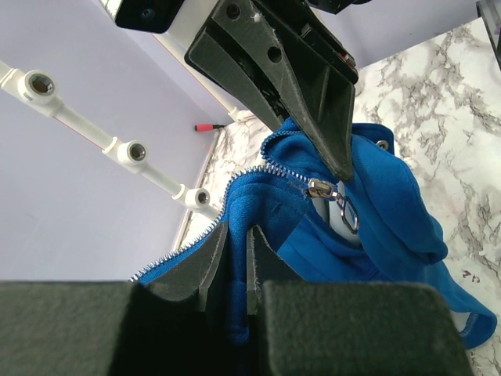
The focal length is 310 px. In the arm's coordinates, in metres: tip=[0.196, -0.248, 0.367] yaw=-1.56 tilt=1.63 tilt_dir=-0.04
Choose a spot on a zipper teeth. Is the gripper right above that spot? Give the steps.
Zipper teeth: at (272, 168)
Spot straight below the gripper: (239, 230)
Error right in the image ≈ 0.024 m
Error up in the image ≈ 0.026 m
Image right, in the arm's axes = (cos(yaw), sin(yaw)) = (cos(-1.56), sin(-1.56)) = (0.011, -1.000)
Image up, in the arm's axes = (-sin(yaw), cos(yaw)) = (1.000, 0.011)
Move = error right · image right + error up · image up = 0.024 · (0.011, -1.000) + 0.026 · (1.000, 0.011) = (0.026, -0.024) m
New position = tip + move = (0.196, -0.248) + (0.026, -0.024) = (0.222, -0.272) m
Length of the move = √(0.026² + (-0.024)²) = 0.035 m
Lined up (within 0.02 m)? 0.035 ≥ 0.02, so no
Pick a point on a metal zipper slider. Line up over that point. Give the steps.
Metal zipper slider: at (318, 188)
Spot straight below the gripper: (239, 230)
Error right in the image ≈ 0.036 m
Error up in the image ≈ 0.024 m
Image right, in the arm's axes = (cos(yaw), sin(yaw)) = (cos(-1.56), sin(-1.56)) = (0.011, -1.000)
Image up, in the arm's axes = (-sin(yaw), cos(yaw)) = (1.000, 0.011)
Move = error right · image right + error up · image up = 0.036 · (0.011, -1.000) + 0.024 · (1.000, 0.011) = (0.024, -0.036) m
New position = tip + move = (0.196, -0.248) + (0.024, -0.036) = (0.220, -0.284) m
Length of the move = √(0.024² + (-0.036)²) = 0.043 m
Already lined up (within 0.02 m)? 0.043 ≥ 0.02, so no
